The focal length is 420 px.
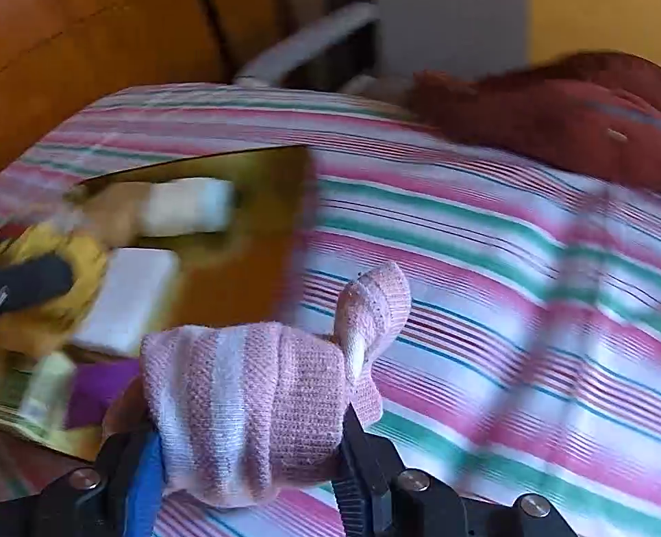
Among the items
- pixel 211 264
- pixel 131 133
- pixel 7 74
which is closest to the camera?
pixel 211 264

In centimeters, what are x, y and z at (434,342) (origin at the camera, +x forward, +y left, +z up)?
(25.4, -6.5, -4.4)

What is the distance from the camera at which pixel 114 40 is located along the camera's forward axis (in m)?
0.829

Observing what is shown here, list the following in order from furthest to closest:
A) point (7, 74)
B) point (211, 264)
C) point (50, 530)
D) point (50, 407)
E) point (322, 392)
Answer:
point (7, 74) → point (211, 264) → point (50, 407) → point (322, 392) → point (50, 530)

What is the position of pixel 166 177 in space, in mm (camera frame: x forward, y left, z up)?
(372, 152, 88)

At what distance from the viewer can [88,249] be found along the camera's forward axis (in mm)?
188

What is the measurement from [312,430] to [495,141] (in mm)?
344

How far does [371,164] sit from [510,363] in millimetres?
223

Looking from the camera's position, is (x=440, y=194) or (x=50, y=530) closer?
(x=50, y=530)

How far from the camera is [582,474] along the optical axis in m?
0.182

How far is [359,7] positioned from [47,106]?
758 mm

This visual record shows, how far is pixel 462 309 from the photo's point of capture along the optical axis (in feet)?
0.874

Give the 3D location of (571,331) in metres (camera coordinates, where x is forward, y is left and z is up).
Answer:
(0.242, -0.160, -0.038)

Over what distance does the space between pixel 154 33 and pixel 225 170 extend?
845 mm

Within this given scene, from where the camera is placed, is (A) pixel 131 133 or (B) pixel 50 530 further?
(A) pixel 131 133

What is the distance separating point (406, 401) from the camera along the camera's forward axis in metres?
0.230

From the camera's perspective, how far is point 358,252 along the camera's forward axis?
0.313 metres

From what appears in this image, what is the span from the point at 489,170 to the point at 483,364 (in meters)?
0.188

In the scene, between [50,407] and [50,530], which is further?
[50,407]

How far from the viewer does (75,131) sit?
2.069 feet

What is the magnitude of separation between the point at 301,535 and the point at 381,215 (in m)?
0.240

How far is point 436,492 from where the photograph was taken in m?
0.076

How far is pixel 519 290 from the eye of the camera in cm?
27.5
